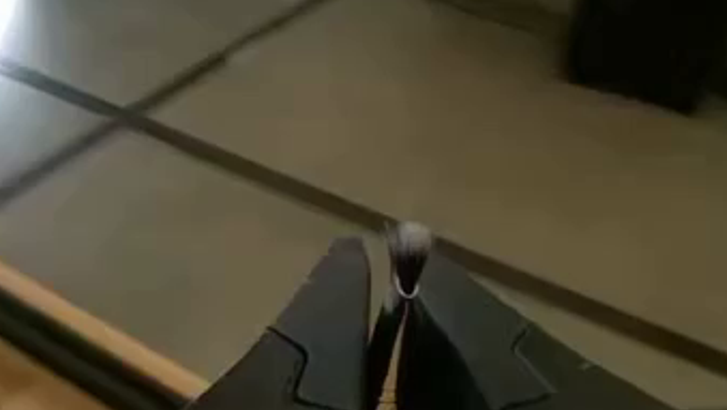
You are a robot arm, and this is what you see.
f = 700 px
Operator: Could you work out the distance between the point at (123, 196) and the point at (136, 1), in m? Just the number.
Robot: 1.19
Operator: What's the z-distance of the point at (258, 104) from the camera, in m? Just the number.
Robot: 2.17
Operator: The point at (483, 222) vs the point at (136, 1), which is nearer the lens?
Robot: point at (483, 222)
